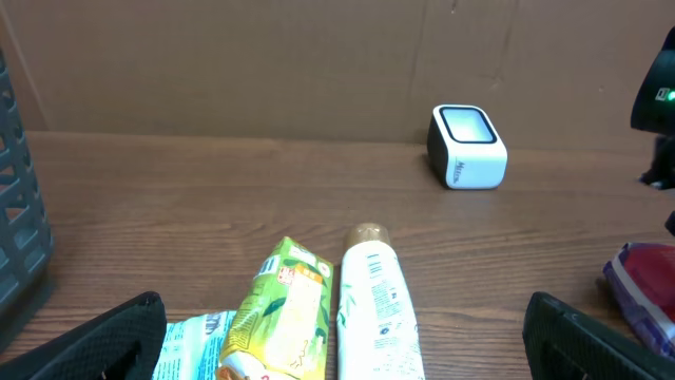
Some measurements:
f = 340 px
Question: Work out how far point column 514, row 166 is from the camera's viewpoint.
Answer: 58.1 cm.

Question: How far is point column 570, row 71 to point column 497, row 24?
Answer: 16.1 cm.

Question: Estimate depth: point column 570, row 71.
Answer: 58.3 cm.

